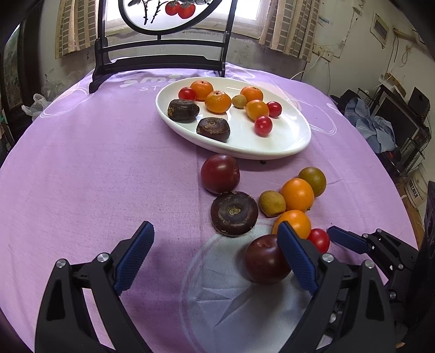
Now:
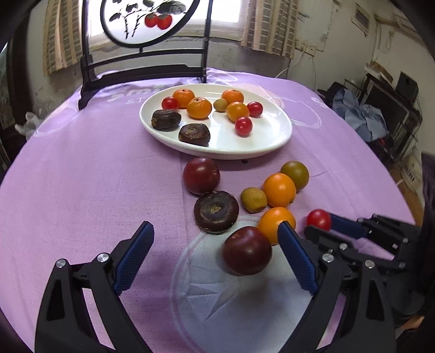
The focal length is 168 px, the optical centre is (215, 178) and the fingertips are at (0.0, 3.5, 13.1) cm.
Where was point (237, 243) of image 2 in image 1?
[259, 251]
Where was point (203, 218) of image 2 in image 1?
[221, 220]
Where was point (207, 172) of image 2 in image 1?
[228, 171]
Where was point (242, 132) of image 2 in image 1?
[261, 132]
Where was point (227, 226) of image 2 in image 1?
[246, 230]
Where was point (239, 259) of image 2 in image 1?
[258, 267]
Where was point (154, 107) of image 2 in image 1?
[170, 96]
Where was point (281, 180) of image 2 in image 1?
[300, 186]
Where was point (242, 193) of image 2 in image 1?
[261, 195]
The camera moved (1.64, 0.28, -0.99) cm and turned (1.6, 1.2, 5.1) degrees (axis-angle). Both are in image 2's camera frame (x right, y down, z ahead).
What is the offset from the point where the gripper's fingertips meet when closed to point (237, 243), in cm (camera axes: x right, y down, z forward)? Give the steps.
Same point in image 1: (259, 251)
Lens distortion: too large to triangulate
Depth by eye ≈ 11.8 cm
Right of the camera ≈ 1.7 cm
Down from the camera ≈ 4.9 cm
From the fingertips = (right, down, depth) - fingertips = (1.7, 4.9, 11.8) - (0.0, 3.5, 13.1) = (1.7, 1.4, -1.3) cm
Would the fingertips close on that exact spot? maybe
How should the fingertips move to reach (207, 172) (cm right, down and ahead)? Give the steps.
Same point in image 1: (228, 171)
Lens distortion: small
Corrected for the turn = (228, 171) rotated by (-1.6, -1.2, -5.1) degrees = (224, 175)
Disparity in x = 224 - 207 = 17 px
Pixels from centre = 224 - 215 = 9 px
Depth = (focal length · move right - pixels from centre · move ahead) / disparity = (168 · 1.64 - 9 · (-0.99)) / 17 = (275.52 - (-8.91)) / 17 = 284.43 / 17 = 16.7 cm
Right of the camera = (x - centre x) · depth / focal length = (207 - 215) · 16.7 / 168 = -0.8 cm
Down from the camera = (y - centre y) · depth / focal length = (172 - 178) · 16.7 / 168 = -0.6 cm
From the fingertips = (right, down, depth) - fingertips = (-0.8, -0.6, 16.7) - (0.0, 3.5, 13.1) = (-0.8, -4.1, 3.6) cm
Would the fingertips close on that exact spot? no
